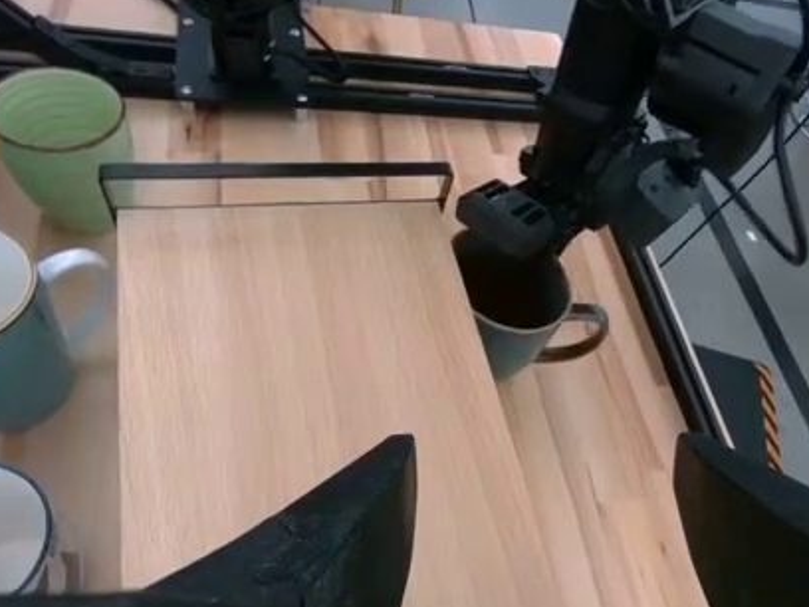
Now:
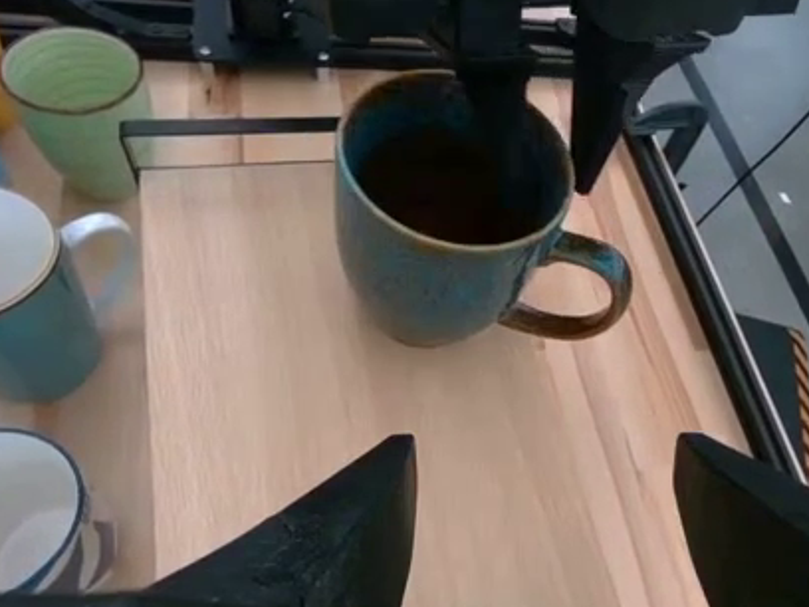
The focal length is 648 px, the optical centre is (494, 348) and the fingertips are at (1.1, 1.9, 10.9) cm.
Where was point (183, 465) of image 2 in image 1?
[152, 495]
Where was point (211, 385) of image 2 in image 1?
[181, 418]
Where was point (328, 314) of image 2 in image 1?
[299, 351]
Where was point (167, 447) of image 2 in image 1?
[136, 478]
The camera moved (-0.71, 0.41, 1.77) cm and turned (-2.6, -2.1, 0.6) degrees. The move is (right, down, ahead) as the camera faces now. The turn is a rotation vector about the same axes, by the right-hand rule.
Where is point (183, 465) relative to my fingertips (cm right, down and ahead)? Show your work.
Same point in image 1: (152, 495)
Lens distortion: small
Corrected for the turn = (152, 495) rotated by (2.6, 2.1, -0.6) degrees = (186, 465)
Shift in x = 186 − 183 = 3 px, too small to triangulate
Depth by eye ≈ 29.0 cm
Right of the camera = (x − centre x) × depth / focal length = (183 − 494) × 29.0 / 648 = -13.9 cm
Down from the camera = (y − centre y) × depth / focal length = (465 − 348) × 29.0 / 648 = 5.2 cm
From the fingertips = (right, down, depth) − fingertips = (-13.9, 5.2, 29.0) − (1.1, 1.9, 10.9) = (-15.0, 3.3, 18.1) cm
Between the fingers? no
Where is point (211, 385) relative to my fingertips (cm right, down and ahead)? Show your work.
Same point in image 1: (181, 418)
Lens distortion: small
Corrected for the turn = (181, 418) rotated by (2.6, 2.1, -0.6) degrees = (212, 391)
Shift in y = 391 − 385 = 6 px, too small to triangulate
Depth by eye ≈ 31.1 cm
Right of the camera = (x − centre x) × depth / focal length = (211 − 494) × 31.1 / 648 = -13.6 cm
Down from the camera = (y − centre y) × depth / focal length = (385 − 348) × 31.1 / 648 = 1.8 cm
From the fingertips = (right, down, depth) − fingertips = (-13.6, 1.8, 31.1) − (1.1, 1.9, 10.9) = (-14.7, -0.1, 20.2) cm
Between the fingers? no
